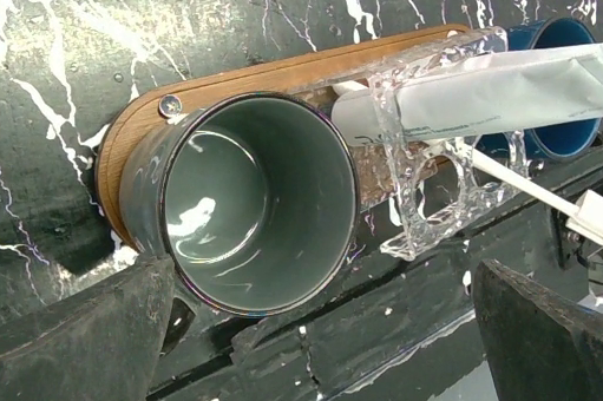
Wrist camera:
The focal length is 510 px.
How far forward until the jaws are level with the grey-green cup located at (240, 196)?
10.4 centimetres

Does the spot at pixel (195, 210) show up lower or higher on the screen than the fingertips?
higher

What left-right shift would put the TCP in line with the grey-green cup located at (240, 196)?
4.7 centimetres to the left

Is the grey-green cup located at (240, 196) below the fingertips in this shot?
no

